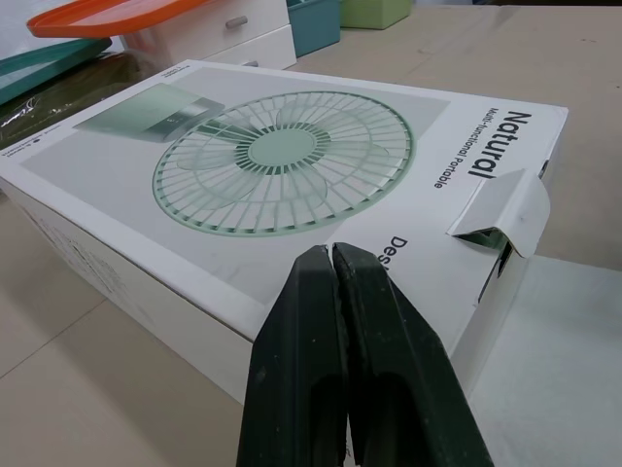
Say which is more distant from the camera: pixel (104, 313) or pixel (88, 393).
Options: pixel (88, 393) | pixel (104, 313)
pixel (104, 313)
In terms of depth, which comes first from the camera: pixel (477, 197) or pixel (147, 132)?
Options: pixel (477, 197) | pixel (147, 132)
pixel (477, 197)
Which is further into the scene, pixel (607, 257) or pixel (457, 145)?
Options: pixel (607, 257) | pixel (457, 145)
pixel (607, 257)
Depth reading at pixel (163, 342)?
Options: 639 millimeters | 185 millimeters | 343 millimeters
185 millimeters
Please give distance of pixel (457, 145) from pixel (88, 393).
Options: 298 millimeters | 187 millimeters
187 millimeters
